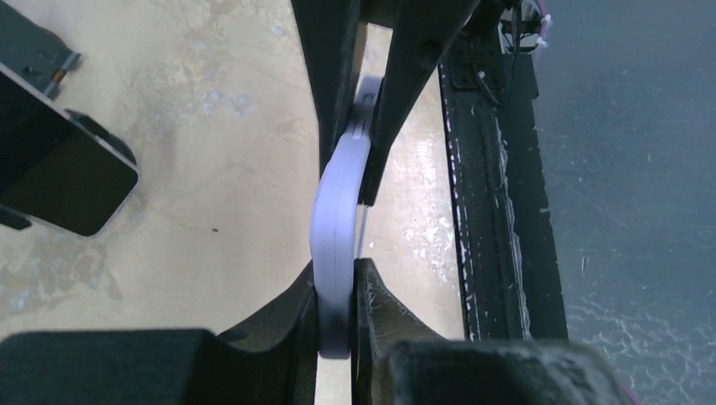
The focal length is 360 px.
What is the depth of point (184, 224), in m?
0.398
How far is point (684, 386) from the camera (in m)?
0.396
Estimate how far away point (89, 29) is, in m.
0.441
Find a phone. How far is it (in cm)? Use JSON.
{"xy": [67, 177], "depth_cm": 27.1}
